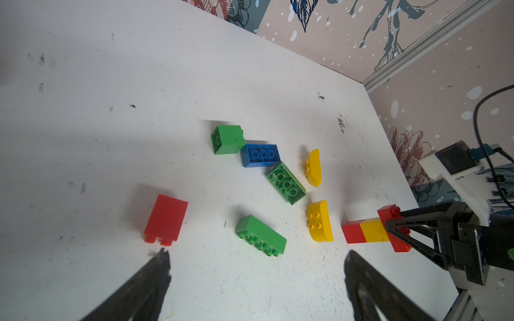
Quick one: depth of the red brick in centimetres? 18.4 centimetres
Is the gripper to the left of the red brick in the image? nope
